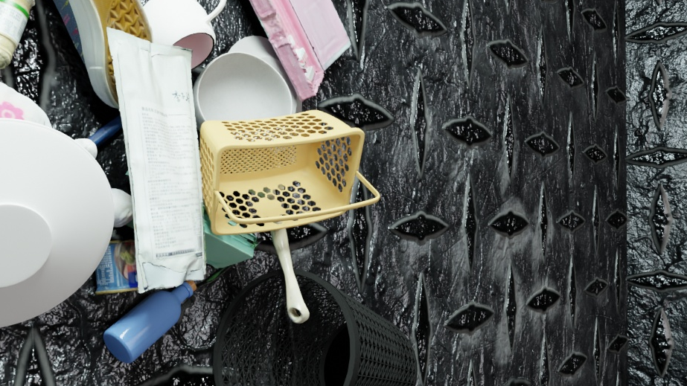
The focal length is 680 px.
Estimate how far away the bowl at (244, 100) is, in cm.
90.4
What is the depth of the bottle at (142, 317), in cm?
82.7
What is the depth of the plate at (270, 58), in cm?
99.1
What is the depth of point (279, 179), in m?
0.741
